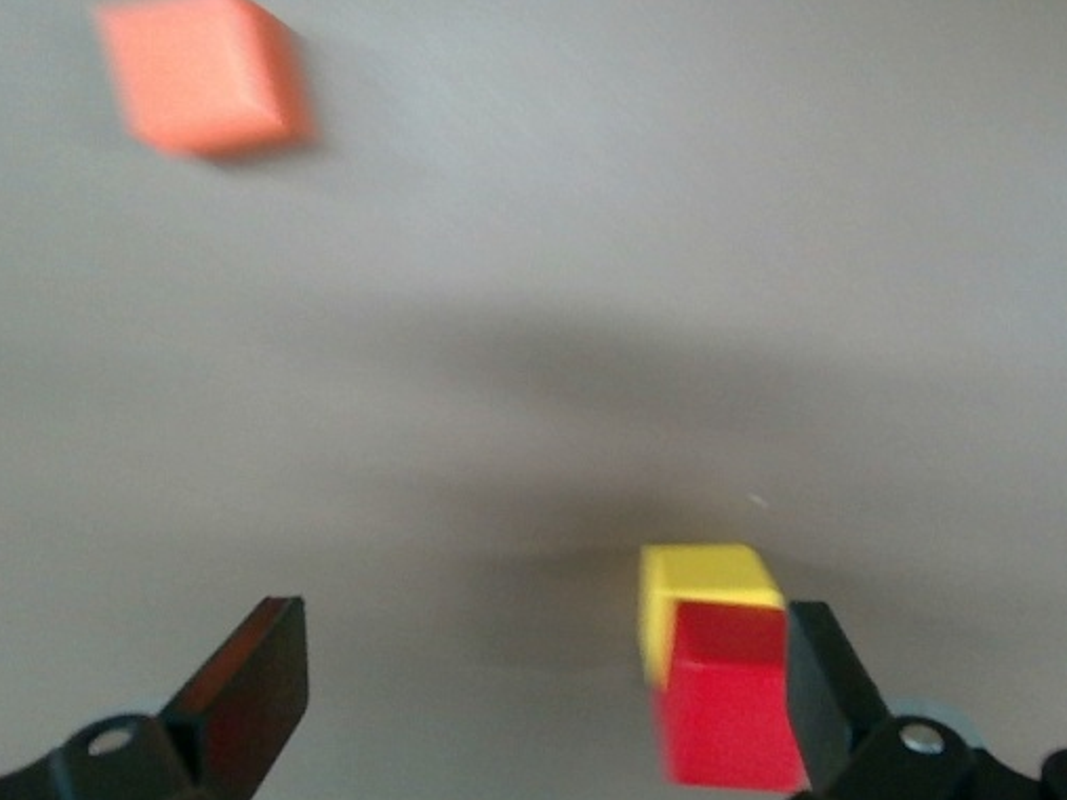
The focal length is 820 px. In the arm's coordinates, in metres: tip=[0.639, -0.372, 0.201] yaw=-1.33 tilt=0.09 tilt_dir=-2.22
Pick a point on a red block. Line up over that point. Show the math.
Red block: pixel (731, 716)
Spot straight below the gripper: (551, 373)
Offset right in the picture ≈ 0.060 m
Offset up in the picture ≈ -0.097 m
Picture right, in the arm's axes = (cos(yaw), sin(yaw)) = (cos(-1.33), sin(-1.33)) = (0.238, -0.971)
Picture up, in the arm's axes = (-sin(yaw), cos(yaw)) = (0.971, 0.238)
Move = offset right × picture right + offset up × picture up = 0.060 × (0.238, -0.971) + (-0.097) × (0.971, 0.238) = (-0.080, -0.081) m
Goal = tip + move = (0.639, -0.372) + (-0.080, -0.081) = (0.559, -0.453) m
Distance to move = √((-0.080)² + (-0.081)²) = 0.114 m
Lined up already (within 0.02 m)? 0.114 ≥ 0.02, so no
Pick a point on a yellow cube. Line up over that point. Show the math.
Yellow cube: pixel (703, 588)
Spot straight below the gripper: (551, 373)
Offset right in the picture ≈ 0.061 m
Offset up in the picture ≈ -0.082 m
Picture right, in the arm's axes = (cos(yaw), sin(yaw)) = (cos(-1.33), sin(-1.33)) = (0.238, -0.971)
Picture up, in the arm's axes = (-sin(yaw), cos(yaw)) = (0.971, 0.238)
Move = offset right × picture right + offset up × picture up = 0.061 × (0.238, -0.971) + (-0.082) × (0.971, 0.238) = (-0.065, -0.079) m
Goal = tip + move = (0.639, -0.372) + (-0.065, -0.079) = (0.574, -0.451) m
Distance to move = √((-0.065)² + (-0.079)²) = 0.102 m
Lined up already (within 0.02 m)? 0.102 ≥ 0.02, so no
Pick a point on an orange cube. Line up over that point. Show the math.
Orange cube: pixel (198, 66)
Spot straight below the gripper: (551, 373)
Offset right in the picture ≈ -0.127 m
Offset up in the picture ≈ 0.131 m
Picture right, in the arm's axes = (cos(yaw), sin(yaw)) = (cos(-1.33), sin(-1.33)) = (0.238, -0.971)
Picture up, in the arm's axes = (-sin(yaw), cos(yaw)) = (0.971, 0.238)
Move = offset right × picture right + offset up × picture up = -0.127 × (0.238, -0.971) + 0.131 × (0.971, 0.238) = (0.097, 0.154) m
Goal = tip + move = (0.639, -0.372) + (0.097, 0.154) = (0.736, -0.218) m
Distance to move = √(0.097² + 0.154²) = 0.182 m
Lined up already (within 0.02 m)? 0.182 ≥ 0.02, so no
